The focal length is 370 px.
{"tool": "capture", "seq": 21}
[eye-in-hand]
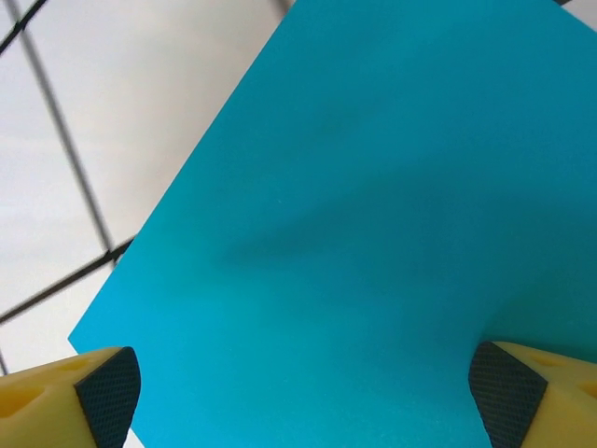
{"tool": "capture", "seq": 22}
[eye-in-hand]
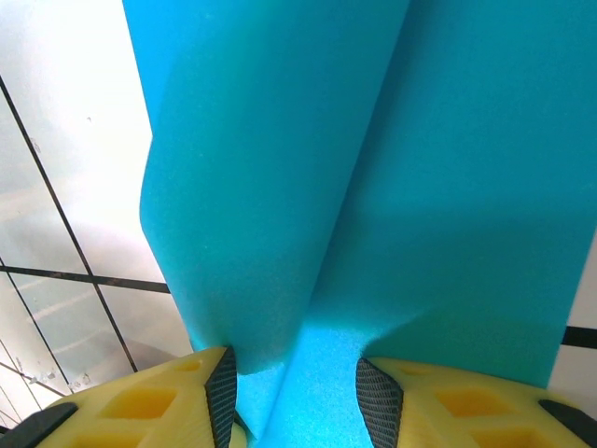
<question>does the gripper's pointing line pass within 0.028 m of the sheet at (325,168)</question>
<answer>no</answer>
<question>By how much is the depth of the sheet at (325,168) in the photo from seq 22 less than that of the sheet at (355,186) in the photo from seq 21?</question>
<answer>0.028 m</answer>
